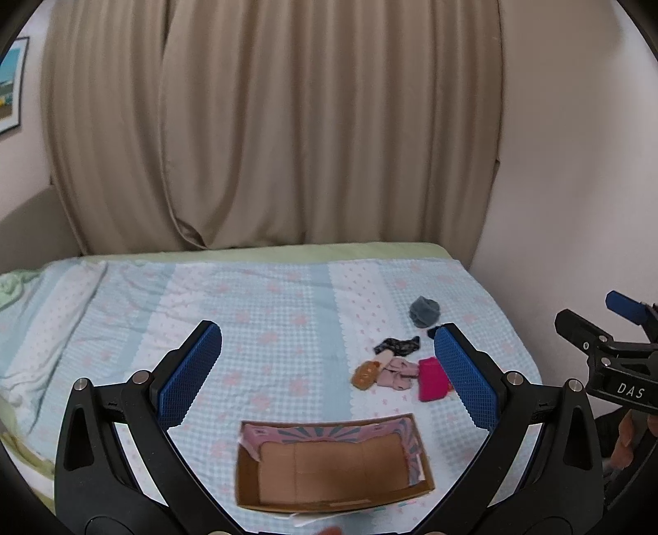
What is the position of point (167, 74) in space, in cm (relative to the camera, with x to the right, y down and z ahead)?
(-58.2, -64.1, 59.7)

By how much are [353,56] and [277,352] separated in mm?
969

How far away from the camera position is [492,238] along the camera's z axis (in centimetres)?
88.4

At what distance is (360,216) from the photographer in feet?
3.294

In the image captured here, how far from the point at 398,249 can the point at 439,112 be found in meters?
0.579

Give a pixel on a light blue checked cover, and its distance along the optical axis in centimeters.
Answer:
(267, 313), 66.6 centimeters

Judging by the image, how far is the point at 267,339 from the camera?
591 millimetres

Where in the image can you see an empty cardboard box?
(333, 465)

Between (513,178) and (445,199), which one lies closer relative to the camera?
(513,178)

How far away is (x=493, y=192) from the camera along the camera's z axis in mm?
852

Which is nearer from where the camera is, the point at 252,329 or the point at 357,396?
the point at 357,396

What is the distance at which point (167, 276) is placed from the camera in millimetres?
770

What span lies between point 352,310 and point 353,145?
58.5 cm

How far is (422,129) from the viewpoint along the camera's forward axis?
0.840 metres

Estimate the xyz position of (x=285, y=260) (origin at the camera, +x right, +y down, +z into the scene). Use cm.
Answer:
(-15.6, 2.6, 88.6)

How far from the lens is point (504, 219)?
0.803m

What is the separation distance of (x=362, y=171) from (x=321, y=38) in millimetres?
540

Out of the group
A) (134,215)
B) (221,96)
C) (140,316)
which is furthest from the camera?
(134,215)

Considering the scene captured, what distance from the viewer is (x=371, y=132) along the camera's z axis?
84.2cm
